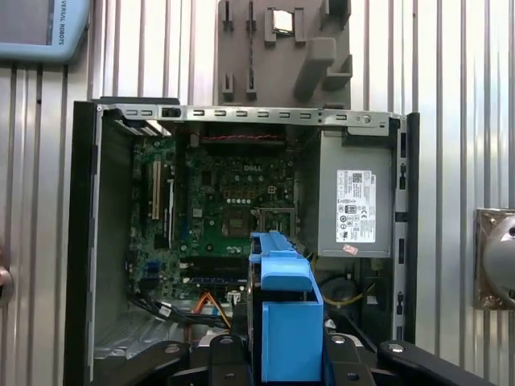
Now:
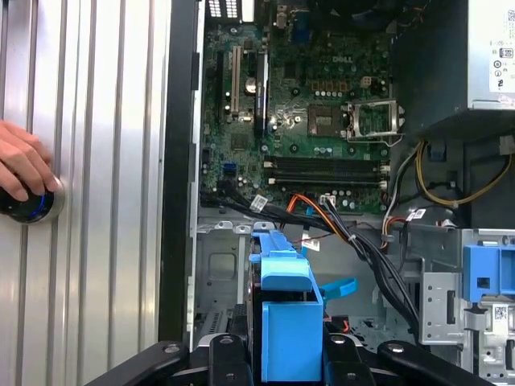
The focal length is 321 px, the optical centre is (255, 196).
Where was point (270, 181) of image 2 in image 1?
[184, 280]
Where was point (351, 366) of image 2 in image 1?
on the gripper
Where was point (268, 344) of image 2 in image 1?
moved
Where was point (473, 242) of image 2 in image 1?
hidden
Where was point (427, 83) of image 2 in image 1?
[308, 210]
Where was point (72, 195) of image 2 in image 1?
[20, 284]
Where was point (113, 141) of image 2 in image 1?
[55, 237]
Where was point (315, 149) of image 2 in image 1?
[227, 248]
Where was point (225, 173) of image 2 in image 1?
[149, 270]
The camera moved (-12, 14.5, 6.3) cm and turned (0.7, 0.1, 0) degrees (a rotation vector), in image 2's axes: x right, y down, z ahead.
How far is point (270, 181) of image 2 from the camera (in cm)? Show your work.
Same point in image 1: (184, 280)
Lens distortion: small
Without the rotation = (184, 280) rotated by (-0.7, -0.1, 0) degrees = (183, 284)
Shift in y = 284 - 181 = 103 px
Pixels from centre = 284 - 196 = 88 px
Depth = (focal length * move down - pixels from centre * move ahead) / shift = (321 * 14.5 - 88 * 6.3) / 103 = (4654.5 - 554.4) / 103 = 4100.1 / 103 = 39.8 cm
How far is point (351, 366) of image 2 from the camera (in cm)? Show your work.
Same point in image 1: it moves with the camera, so can't triangulate
Depth by eye: about 9.6 cm
